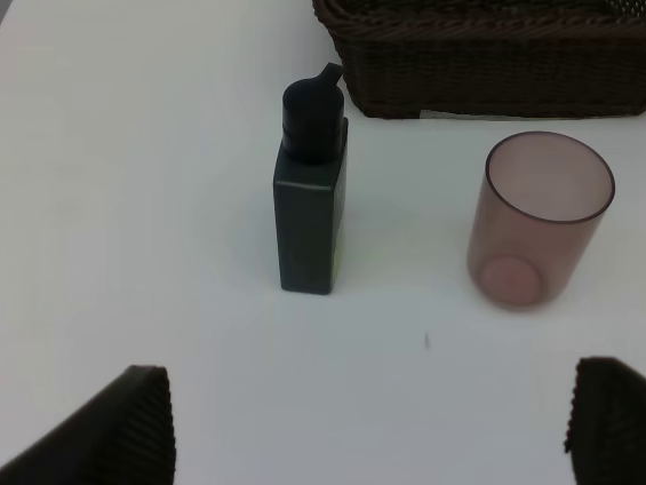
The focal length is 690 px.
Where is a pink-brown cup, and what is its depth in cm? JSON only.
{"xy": [548, 188], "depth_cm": 41.1}
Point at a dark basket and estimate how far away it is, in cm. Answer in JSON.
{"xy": [525, 26], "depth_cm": 46.2}
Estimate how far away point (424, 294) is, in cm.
44.3
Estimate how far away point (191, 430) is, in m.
0.383
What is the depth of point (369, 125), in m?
0.545
